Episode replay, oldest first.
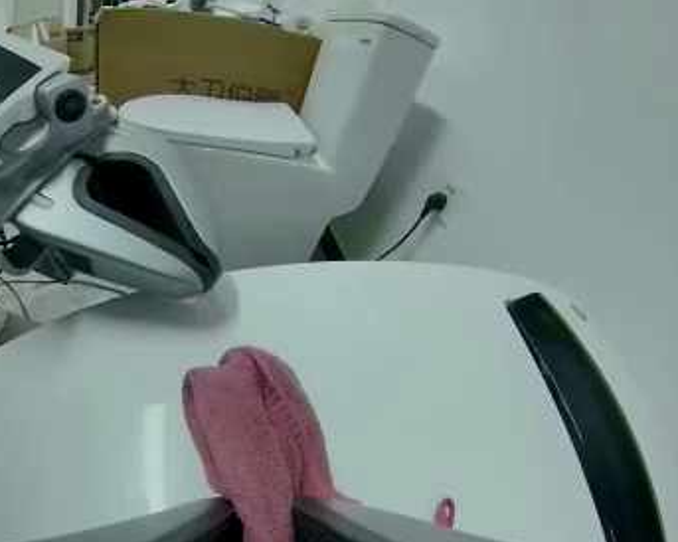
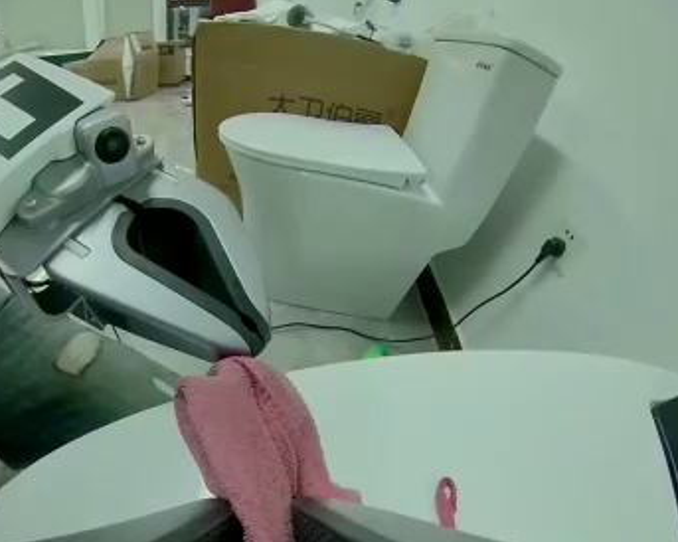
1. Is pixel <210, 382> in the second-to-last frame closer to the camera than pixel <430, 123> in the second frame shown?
yes
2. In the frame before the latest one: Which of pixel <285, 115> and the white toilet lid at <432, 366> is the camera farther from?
pixel <285, 115>
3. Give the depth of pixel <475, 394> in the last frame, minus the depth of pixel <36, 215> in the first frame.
0.061 metres
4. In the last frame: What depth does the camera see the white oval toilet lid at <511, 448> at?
approximately 0.138 metres
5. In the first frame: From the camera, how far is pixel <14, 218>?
approximately 0.094 metres
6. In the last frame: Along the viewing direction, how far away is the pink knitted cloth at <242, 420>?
approximately 0.096 metres
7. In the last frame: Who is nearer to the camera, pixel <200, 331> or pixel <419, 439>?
pixel <200, 331>
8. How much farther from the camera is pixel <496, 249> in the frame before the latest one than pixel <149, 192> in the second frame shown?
0.414 metres
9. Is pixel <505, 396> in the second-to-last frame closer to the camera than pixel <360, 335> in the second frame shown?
yes
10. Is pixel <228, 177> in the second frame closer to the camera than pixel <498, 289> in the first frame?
no
